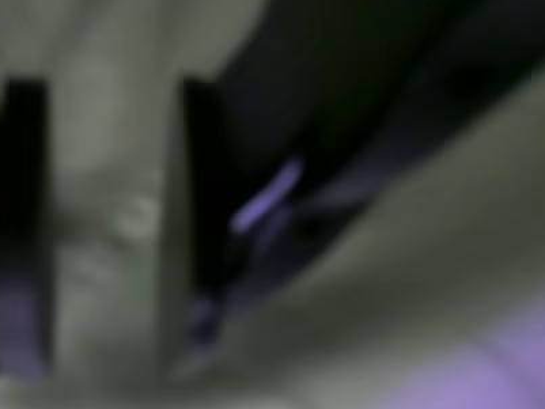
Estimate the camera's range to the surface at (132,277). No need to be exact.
The depth is 19 cm.
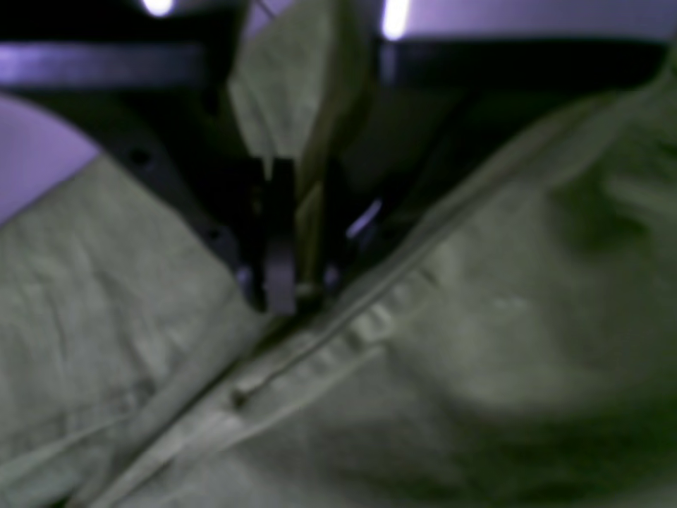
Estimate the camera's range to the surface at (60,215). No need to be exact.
The depth is 14 cm.
